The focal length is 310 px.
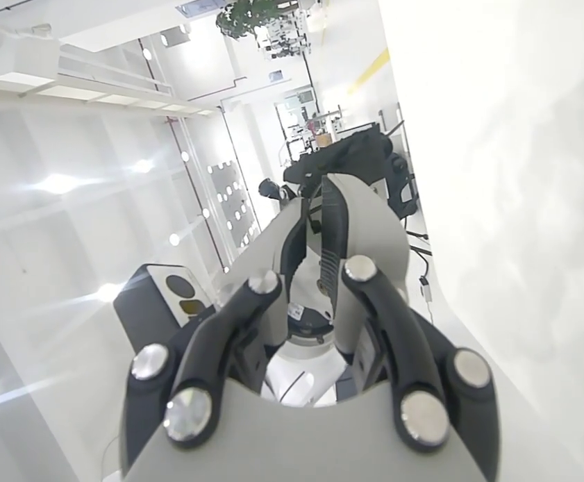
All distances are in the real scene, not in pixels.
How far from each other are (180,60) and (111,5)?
2339mm

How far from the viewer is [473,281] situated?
38.8 centimetres

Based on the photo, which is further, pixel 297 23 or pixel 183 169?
pixel 183 169

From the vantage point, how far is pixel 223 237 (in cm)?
719.6

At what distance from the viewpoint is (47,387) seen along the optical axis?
4.169m

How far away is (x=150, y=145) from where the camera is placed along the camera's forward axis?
19.790ft

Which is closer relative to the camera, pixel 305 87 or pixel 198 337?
pixel 198 337

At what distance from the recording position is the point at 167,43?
6.221m

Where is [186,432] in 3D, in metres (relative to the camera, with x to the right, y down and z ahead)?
(-0.018, 0.032, 0.060)

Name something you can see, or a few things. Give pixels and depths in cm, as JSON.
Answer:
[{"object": "leafy plant", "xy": [248, 12], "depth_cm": 463.6}]

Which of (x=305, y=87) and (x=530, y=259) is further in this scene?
(x=305, y=87)

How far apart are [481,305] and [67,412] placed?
5289 millimetres

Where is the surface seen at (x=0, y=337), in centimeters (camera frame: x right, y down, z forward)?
(-322.6, 101.1, 384.1)

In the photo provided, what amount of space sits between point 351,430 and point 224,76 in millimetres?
7518

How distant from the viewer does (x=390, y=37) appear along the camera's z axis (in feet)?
1.406

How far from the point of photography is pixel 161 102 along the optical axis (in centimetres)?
588.1

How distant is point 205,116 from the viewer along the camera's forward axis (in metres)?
6.869

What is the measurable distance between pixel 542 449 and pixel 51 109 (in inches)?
257.86
